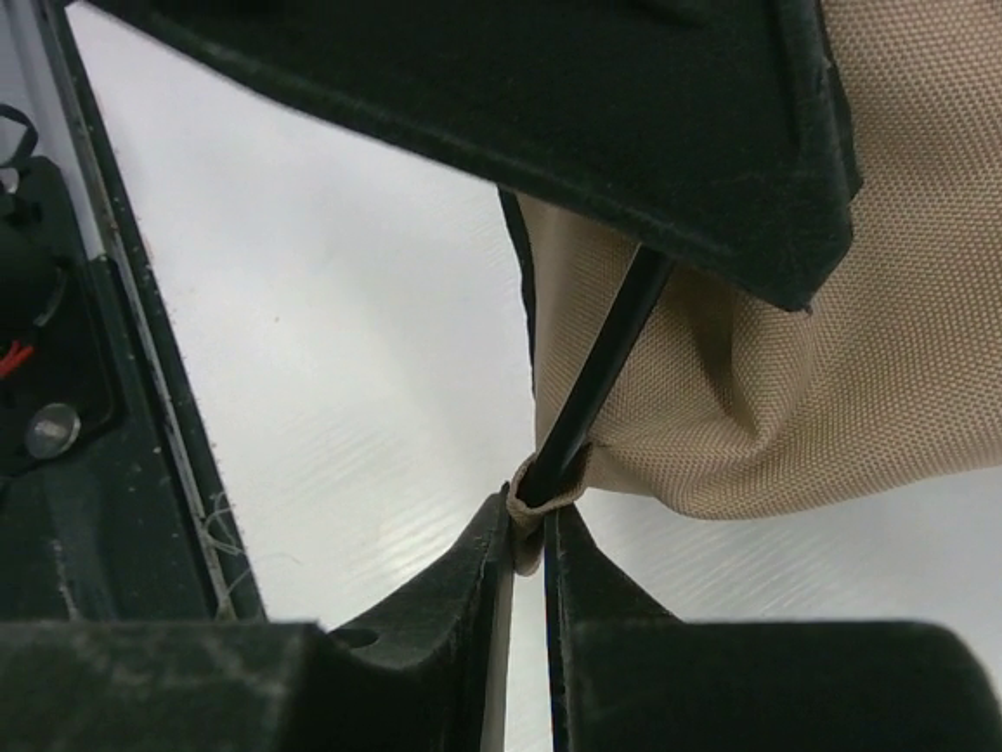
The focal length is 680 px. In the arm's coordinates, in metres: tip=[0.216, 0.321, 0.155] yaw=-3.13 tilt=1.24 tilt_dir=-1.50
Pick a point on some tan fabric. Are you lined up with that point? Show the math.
Tan fabric: at (949, 350)
Spot straight below the gripper: (531, 509)
Error right in the image ≈ 0.081 m
Error up in the image ≈ 0.018 m
Image right, in the arm's axes = (cos(yaw), sin(yaw)) = (cos(-3.13), sin(-3.13)) = (-1.000, -0.012)
Image up, in the arm's axes = (-sin(yaw), cos(yaw)) = (0.012, -1.000)
Move = error right × image right + error up × image up = 0.081 × (-1.000, -0.012) + 0.018 × (0.012, -1.000) = (-0.081, -0.019) m
Target = tip + move = (0.216, 0.321) + (-0.081, -0.019) = (0.135, 0.302) m
Length of the move = √((-0.081)² + (-0.019)²) = 0.083 m
Lined up (within 0.02 m)? 0.083 ≥ 0.02, so no
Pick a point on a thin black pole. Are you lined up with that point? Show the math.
Thin black pole: at (649, 269)
Spot straight below the gripper: (531, 509)
Error right in the image ≈ 0.030 m
Error up in the image ≈ 0.024 m
Image right, in the arm's axes = (cos(yaw), sin(yaw)) = (cos(-3.13), sin(-3.13)) = (-1.000, -0.012)
Image up, in the arm's axes = (-sin(yaw), cos(yaw)) = (0.012, -1.000)
Move = error right × image right + error up × image up = 0.030 × (-1.000, -0.012) + 0.024 × (0.012, -1.000) = (-0.030, -0.024) m
Target = tip + move = (0.216, 0.321) + (-0.030, -0.024) = (0.186, 0.297) m
Length of the move = √((-0.030)² + (-0.024)²) = 0.038 m
Lined up (within 0.02 m)? 0.038 ≥ 0.02, so no
